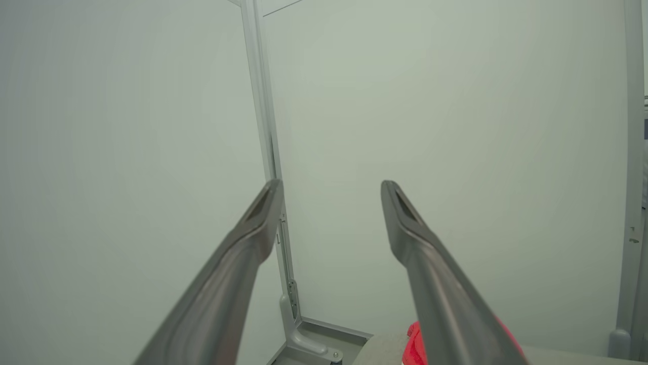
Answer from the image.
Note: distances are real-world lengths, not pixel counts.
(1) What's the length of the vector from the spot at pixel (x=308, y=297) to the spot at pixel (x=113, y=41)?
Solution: Around 95.3 centimeters.
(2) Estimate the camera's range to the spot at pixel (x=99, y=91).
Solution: Around 41.6 centimeters.
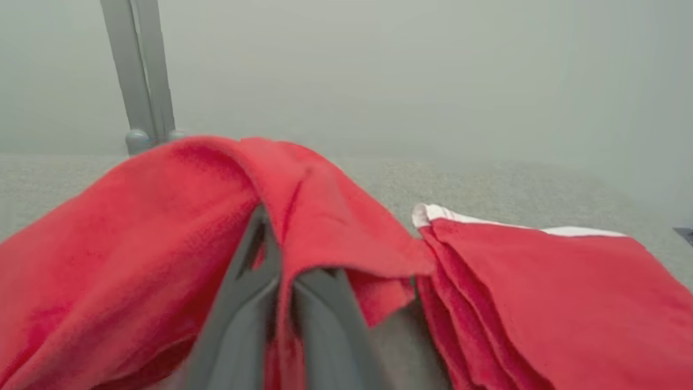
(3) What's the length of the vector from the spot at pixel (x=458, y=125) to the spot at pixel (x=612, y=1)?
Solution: Around 24.6 centimeters.
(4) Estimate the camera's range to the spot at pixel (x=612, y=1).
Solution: Around 61.4 centimeters.
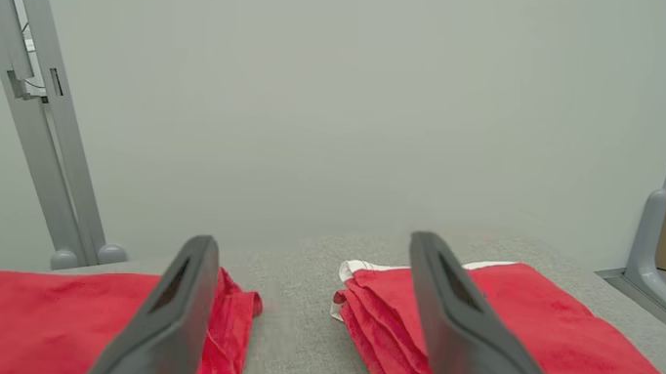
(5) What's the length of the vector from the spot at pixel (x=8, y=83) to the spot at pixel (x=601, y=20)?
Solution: Around 84.2 centimeters.
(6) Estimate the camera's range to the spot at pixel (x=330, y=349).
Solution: Around 31.4 centimeters.
